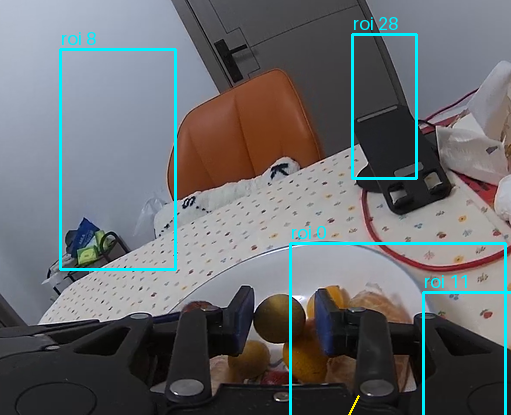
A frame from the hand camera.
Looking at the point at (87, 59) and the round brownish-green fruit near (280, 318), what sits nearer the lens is the round brownish-green fruit near (280, 318).
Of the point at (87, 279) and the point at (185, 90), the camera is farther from the point at (185, 90).
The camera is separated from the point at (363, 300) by 5.9 inches.
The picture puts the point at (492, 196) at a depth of 8.9 inches.
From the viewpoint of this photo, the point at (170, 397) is 2.1 inches away.
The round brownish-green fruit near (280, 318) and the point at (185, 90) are 65.1 inches apart.
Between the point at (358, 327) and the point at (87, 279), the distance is 23.8 inches.
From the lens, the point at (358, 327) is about 3.6 inches away.
